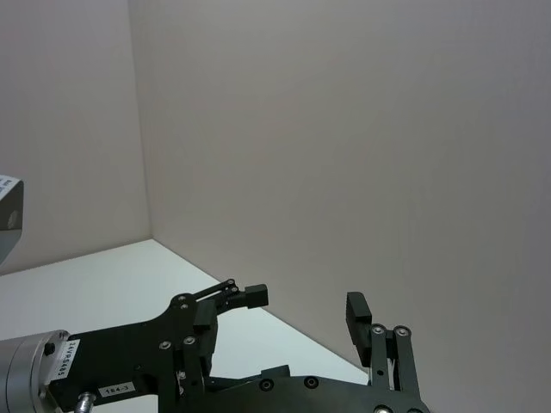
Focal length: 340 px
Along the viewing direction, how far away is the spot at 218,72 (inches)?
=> approximately 22.2 in
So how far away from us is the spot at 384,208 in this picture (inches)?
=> approximately 14.9 in
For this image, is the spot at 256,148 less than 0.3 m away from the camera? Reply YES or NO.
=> NO
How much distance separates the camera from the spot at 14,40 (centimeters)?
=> approximately 64.3 cm
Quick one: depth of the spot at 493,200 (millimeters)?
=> approximately 294 mm
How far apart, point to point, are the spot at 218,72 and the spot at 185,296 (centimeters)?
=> approximately 41.6 cm
